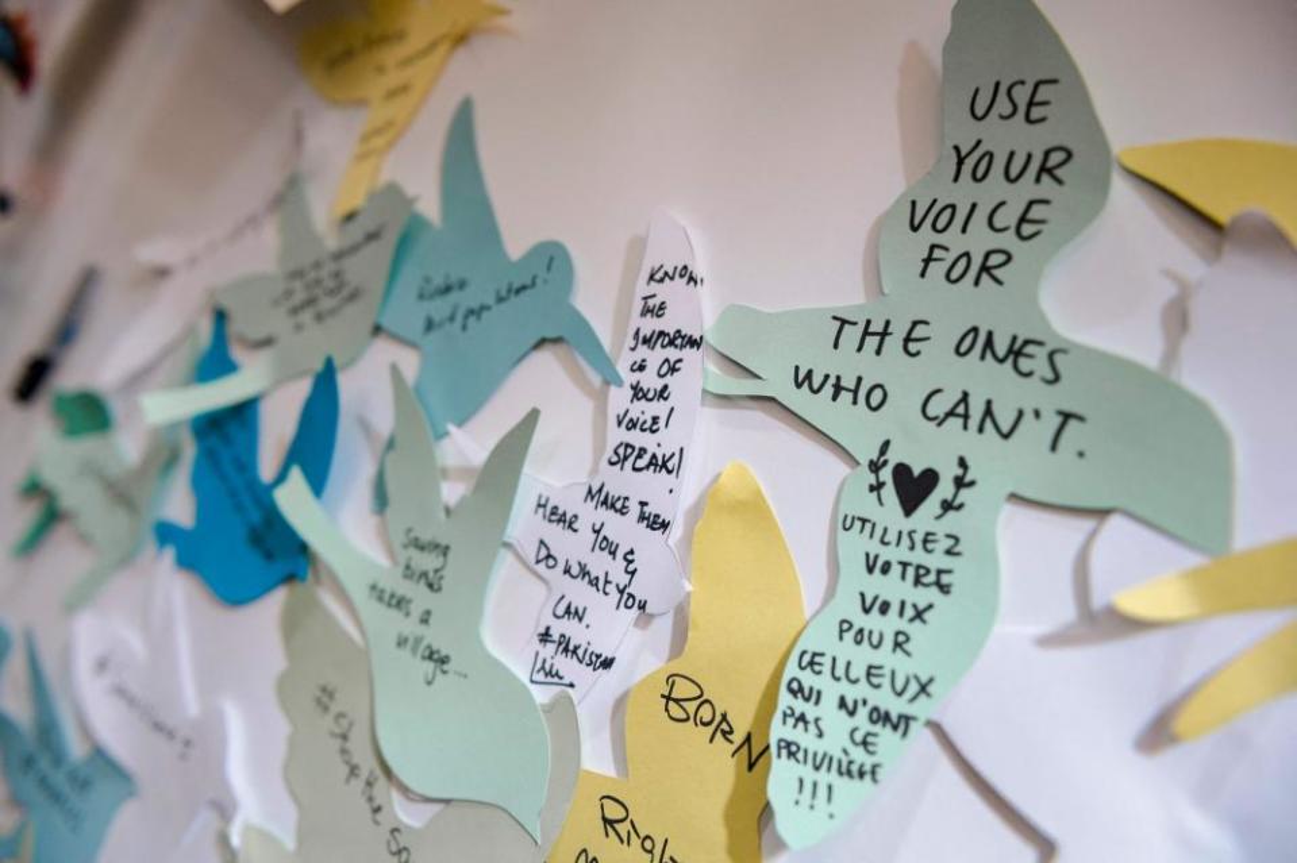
Q: Before I go further, how long is the dove shaped cutout seen at (623, 486)? Answer in centimeters. Number only.
A: 15.2
Q: How distant is the green construction paper seen at (437, 623) from the dove shaped cutout seen at (623, 486)? Answer in centimeters. Number only.
A: 8.7
